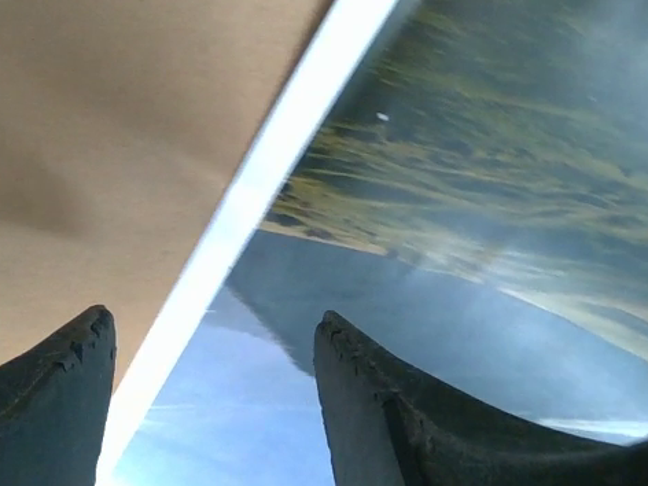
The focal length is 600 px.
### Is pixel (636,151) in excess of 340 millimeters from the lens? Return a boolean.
False

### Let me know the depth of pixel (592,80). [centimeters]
About 17.9 centimeters from the camera.

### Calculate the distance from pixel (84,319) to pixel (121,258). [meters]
roughly 0.044 meters

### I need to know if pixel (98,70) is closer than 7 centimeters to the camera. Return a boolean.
False

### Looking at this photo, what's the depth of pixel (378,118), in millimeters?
The camera is 171 millimeters from pixel (378,118).

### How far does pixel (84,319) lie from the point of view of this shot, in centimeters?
It's 12.5 centimeters away.

